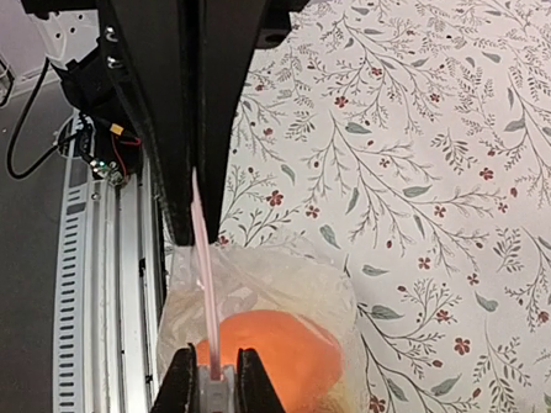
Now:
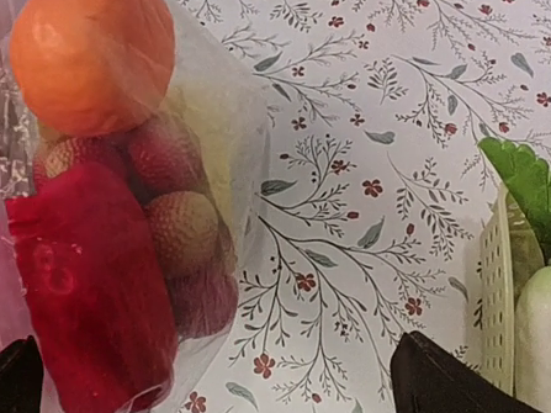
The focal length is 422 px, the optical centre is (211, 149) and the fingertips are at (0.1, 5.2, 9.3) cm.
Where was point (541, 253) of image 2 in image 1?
out of view
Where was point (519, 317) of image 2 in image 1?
out of view
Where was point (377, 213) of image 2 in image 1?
[457, 370]
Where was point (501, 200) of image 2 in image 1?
out of view
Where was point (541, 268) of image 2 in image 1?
out of view
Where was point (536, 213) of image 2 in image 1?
out of view
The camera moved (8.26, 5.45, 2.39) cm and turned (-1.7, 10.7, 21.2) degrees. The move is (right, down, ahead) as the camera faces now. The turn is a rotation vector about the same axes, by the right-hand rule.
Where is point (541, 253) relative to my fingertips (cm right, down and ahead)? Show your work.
Same point in image 1: out of view, so can't triangulate
Estimated depth ~ 21.9 cm
Right of the camera ~ 22.5 cm
Down from the camera ~ 7.1 cm
From the fingertips = (right, down, depth) - fingertips = (22.5, 7.1, 21.9) - (0.1, 5.2, 9.3) = (22.4, 1.9, 12.6) cm
Between the fingers? no
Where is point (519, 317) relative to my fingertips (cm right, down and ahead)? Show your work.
Same point in image 1: out of view, so can't triangulate
Estimated depth ~ 20.3 cm
Right of the camera ~ 19.6 cm
Down from the camera ~ 10.7 cm
From the fingertips = (right, down, depth) - fingertips = (19.6, 10.7, 20.3) - (0.1, 5.2, 9.3) = (19.5, 5.5, 11.0) cm
Between the fingers? no
